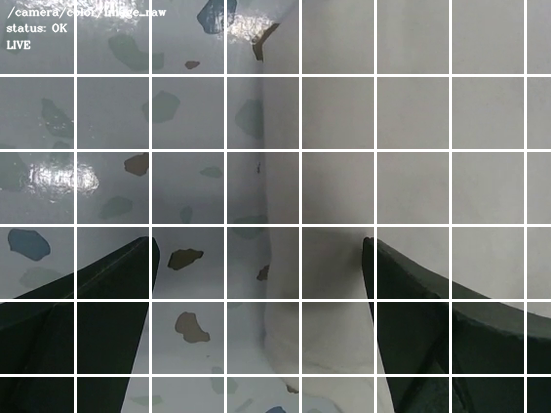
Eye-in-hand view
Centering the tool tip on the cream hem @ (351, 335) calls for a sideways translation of 4.1 cm to the right.
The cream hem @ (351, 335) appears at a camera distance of 17.2 cm.
